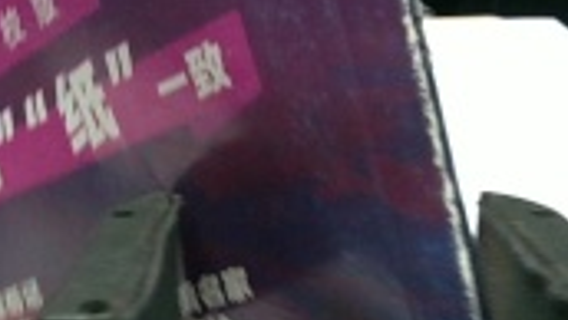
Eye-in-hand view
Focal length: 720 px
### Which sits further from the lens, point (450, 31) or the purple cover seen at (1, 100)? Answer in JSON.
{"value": "point (450, 31)"}

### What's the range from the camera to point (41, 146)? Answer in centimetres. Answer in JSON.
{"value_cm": 13.3}

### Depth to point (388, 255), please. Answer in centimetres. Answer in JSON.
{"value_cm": 10.6}

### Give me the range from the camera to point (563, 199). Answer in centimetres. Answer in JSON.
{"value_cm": 44.2}

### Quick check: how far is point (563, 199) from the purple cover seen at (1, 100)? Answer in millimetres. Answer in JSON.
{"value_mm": 381}

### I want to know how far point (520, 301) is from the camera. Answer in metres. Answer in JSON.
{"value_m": 0.082}

